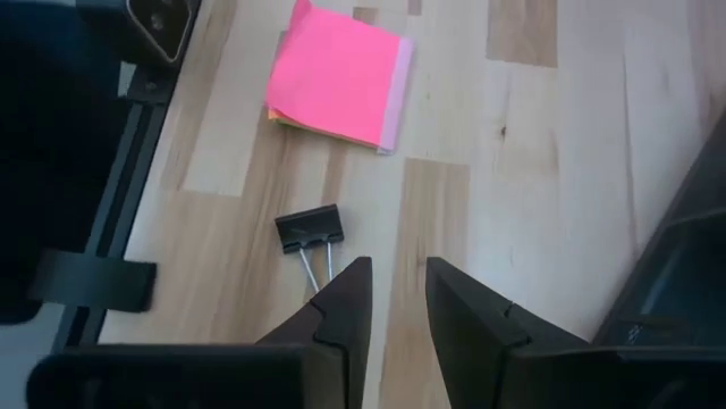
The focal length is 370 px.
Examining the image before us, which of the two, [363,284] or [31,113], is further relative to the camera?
[31,113]

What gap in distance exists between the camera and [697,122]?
0.23 m

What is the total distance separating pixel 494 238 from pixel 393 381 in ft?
0.30

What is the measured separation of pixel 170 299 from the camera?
187mm

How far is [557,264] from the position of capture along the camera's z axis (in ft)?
0.65

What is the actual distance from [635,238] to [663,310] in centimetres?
4.0

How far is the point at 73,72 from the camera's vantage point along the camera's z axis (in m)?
0.22

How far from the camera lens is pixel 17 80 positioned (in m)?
0.22

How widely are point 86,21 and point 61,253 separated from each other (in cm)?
11.6

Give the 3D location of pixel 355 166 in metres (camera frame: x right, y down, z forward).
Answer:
(-0.005, -0.023, 0.210)

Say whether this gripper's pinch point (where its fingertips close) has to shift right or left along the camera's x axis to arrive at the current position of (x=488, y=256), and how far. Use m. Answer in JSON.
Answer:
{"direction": "right", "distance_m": 0.056}

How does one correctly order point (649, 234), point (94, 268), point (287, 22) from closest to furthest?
point (94, 268), point (649, 234), point (287, 22)

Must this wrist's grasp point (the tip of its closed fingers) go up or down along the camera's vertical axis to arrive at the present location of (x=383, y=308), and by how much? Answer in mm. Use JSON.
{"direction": "down", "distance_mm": 34}

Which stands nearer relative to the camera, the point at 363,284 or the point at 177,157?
the point at 363,284

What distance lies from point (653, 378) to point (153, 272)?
0.680 feet

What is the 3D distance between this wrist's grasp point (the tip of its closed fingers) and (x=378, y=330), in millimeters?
89

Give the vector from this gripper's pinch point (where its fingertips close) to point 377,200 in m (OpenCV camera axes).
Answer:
(-0.004, -0.022, 0.096)

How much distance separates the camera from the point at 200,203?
20.1cm

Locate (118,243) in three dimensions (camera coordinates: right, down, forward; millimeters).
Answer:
(-131, 19, 194)

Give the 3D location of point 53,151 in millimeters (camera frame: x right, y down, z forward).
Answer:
(-177, -32, 206)

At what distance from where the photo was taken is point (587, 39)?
0.783 feet

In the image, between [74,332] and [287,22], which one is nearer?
[74,332]

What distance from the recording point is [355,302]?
0.244 feet

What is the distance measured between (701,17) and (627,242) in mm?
173

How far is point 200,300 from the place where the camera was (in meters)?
0.19

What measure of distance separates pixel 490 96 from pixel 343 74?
91 mm

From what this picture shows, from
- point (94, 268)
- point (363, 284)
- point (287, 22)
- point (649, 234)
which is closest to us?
point (363, 284)
